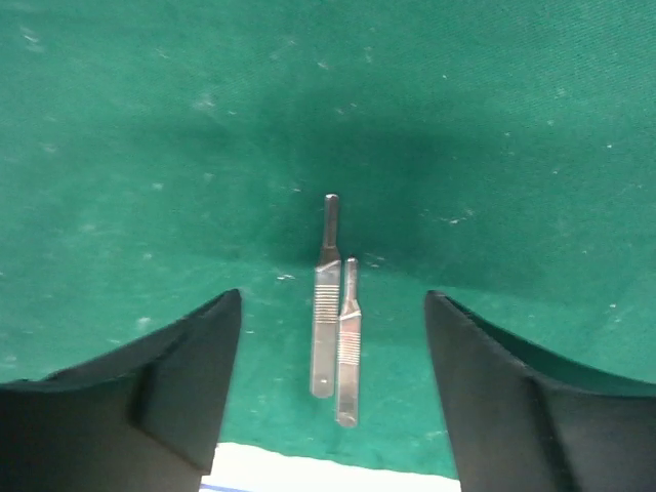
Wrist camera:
Which is closer, the slim ridged silver instrument at (329, 267) or the green cloth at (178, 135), to the gripper fingertips? The slim ridged silver instrument.
